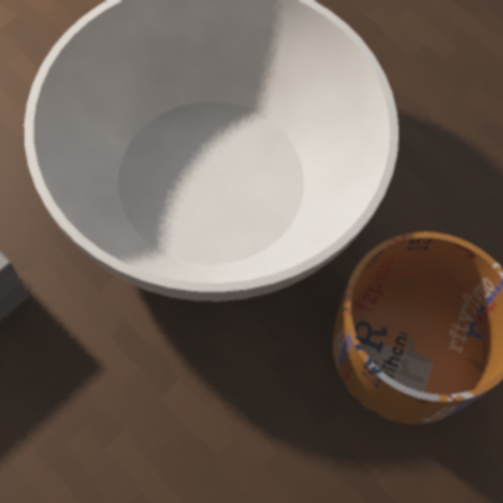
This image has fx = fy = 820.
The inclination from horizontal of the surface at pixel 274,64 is 53 degrees.
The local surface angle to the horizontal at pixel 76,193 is 54 degrees.
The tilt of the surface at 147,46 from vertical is 30 degrees.
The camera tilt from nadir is 25 degrees.
